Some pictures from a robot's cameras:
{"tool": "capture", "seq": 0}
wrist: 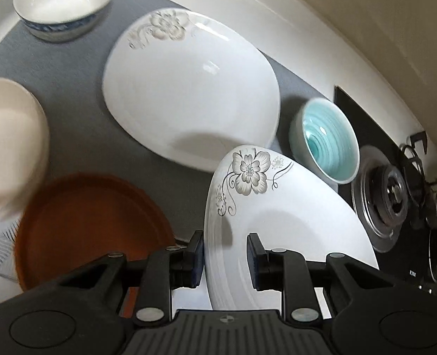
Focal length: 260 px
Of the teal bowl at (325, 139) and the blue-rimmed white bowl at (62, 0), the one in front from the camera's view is the blue-rimmed white bowl.
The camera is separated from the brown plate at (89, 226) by 8.5 inches.
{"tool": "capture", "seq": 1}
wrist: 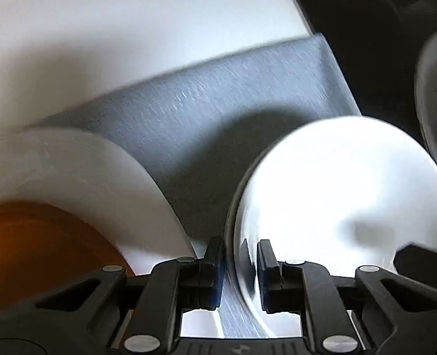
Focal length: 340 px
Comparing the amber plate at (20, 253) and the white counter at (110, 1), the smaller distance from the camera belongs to the amber plate.
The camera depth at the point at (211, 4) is 8.9 inches.
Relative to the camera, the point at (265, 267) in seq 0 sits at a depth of 4.0 inches.
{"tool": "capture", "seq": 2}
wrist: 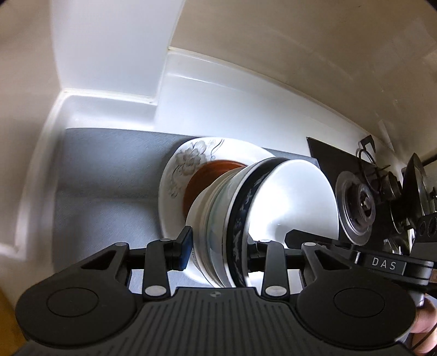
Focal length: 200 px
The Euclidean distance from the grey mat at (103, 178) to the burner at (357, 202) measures 21.1 inches.
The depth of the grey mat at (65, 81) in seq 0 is 9.1 inches.
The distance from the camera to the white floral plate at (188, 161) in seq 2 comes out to 11.7 inches.
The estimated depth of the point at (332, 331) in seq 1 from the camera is 2.5 inches.
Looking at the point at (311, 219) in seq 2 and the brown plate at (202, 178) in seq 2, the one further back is the brown plate at (202, 178) in seq 2.
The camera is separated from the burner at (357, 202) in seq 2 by 16.5 inches.
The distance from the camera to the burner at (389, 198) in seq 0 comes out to 15.4 inches.
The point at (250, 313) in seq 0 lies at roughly 2.4 inches from the camera.
